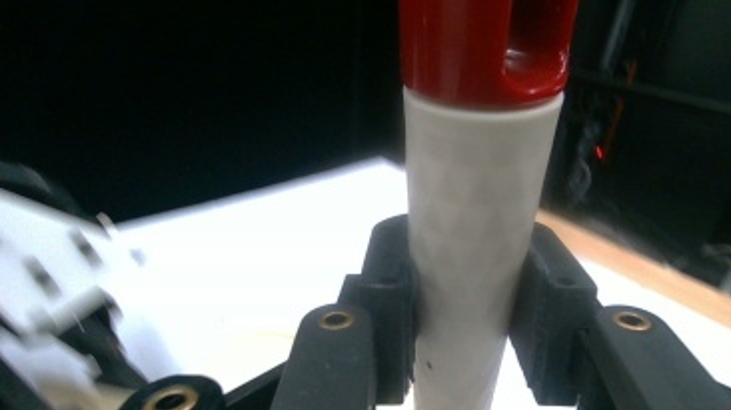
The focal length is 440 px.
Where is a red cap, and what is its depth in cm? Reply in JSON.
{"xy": [488, 47], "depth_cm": 5.5}
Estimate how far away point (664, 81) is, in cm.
165.6
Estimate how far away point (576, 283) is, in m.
0.076
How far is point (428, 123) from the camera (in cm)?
6.4
